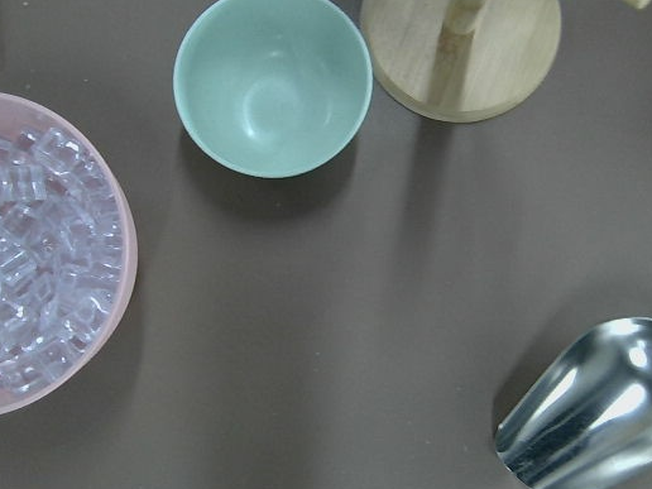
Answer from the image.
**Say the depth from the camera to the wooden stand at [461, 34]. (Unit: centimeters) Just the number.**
44.1

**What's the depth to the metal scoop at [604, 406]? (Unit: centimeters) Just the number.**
39.8

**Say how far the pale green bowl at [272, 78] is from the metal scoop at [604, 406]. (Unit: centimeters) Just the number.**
33.3

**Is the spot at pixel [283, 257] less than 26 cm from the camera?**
Nope.

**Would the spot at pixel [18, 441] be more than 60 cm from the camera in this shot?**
Nope.

